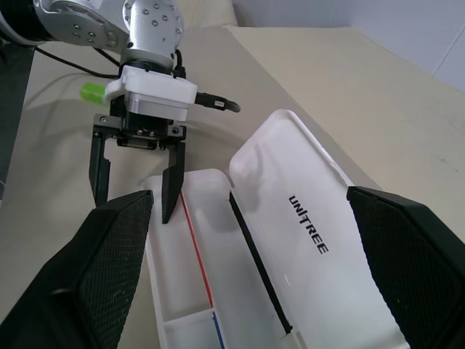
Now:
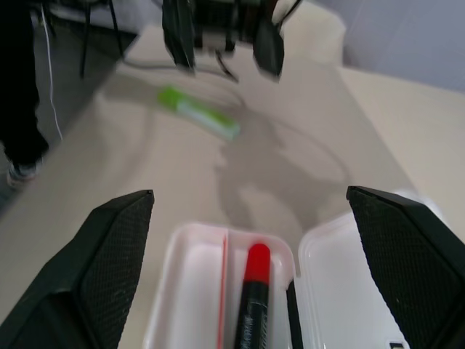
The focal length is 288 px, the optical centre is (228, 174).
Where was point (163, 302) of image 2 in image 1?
[153, 245]
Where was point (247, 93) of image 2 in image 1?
hidden
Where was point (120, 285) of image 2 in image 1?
on the gripper
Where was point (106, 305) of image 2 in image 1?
on the gripper
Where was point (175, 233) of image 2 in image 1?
hidden
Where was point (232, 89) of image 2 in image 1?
hidden
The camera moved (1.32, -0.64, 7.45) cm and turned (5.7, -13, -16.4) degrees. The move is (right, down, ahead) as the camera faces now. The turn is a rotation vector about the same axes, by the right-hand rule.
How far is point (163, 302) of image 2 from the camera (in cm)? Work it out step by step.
In image 1: (153, 245)
Lens distortion: small
With the camera's turn undone = (153, 245) rotated by (-5.7, 13, 16.4) degrees = (198, 258)
Parallax in y = 258 - 302 = -44 px
Pixels from centre = 258 - 174 = 84 px
Depth = (focal length * move down - pixels from centre * move ahead) / parallax = (288 * (-0.64) - 84 * 7.45) / (-44) = (-184.32 - 625.8) / (-44) = -810.12 / (-44) = 18.4 cm
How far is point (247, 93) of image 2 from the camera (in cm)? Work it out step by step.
In image 1: hidden, so can't triangulate
Depth ~ 42.8 cm
